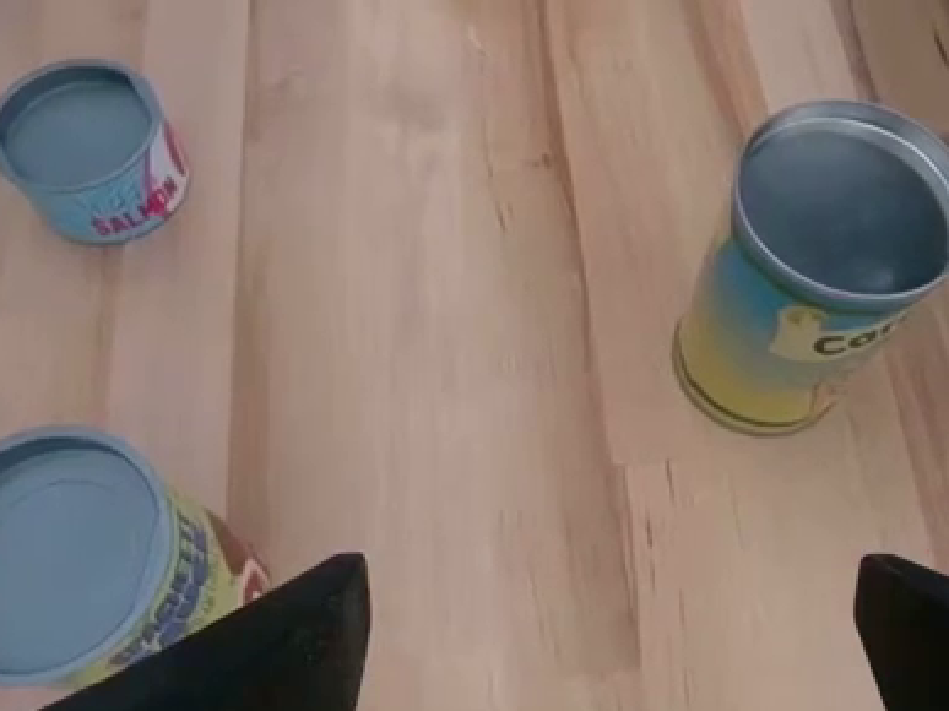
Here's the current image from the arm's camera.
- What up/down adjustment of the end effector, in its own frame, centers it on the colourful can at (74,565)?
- 40 mm down
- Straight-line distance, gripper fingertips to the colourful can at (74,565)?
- 156 mm
